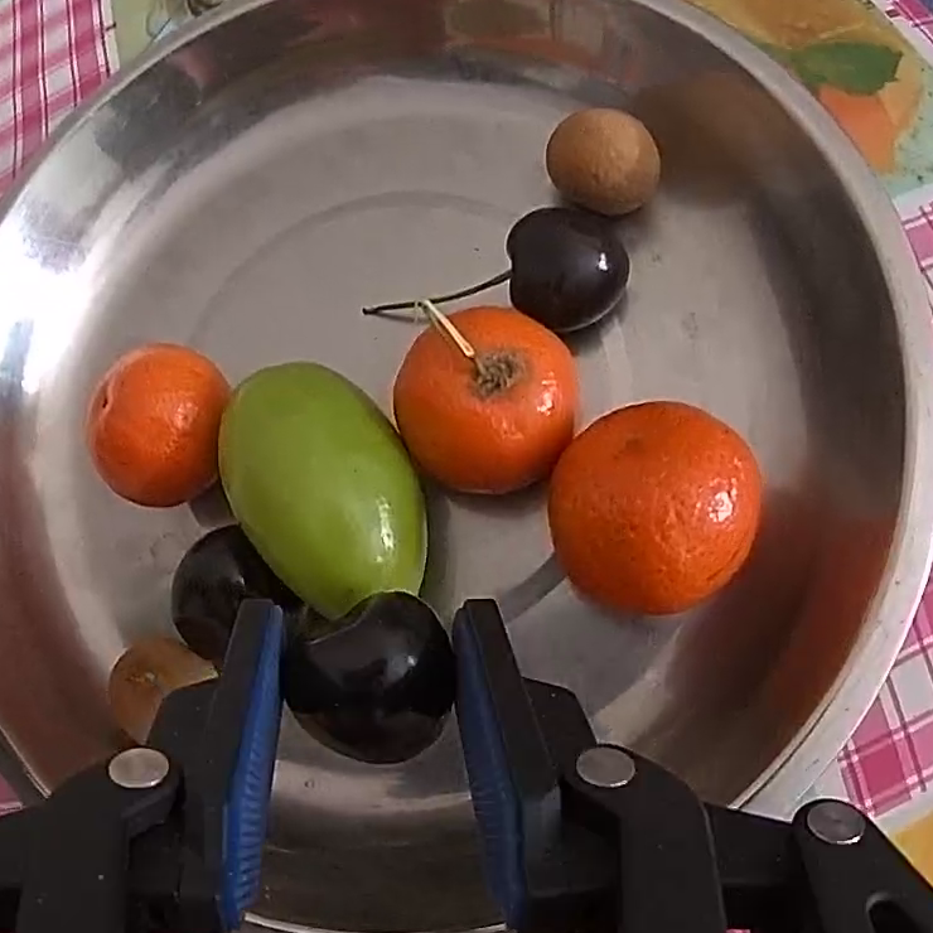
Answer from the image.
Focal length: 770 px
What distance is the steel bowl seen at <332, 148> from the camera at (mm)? 199 millimetres or so.
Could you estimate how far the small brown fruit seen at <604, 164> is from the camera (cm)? I'd say 15.6 centimetres.
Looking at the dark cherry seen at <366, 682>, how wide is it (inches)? Somewhere near 1.0 inches.
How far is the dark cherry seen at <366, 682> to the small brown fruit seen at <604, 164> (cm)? Around 11.8 centimetres.
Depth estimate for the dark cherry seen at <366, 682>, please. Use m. 0.108 metres or so.
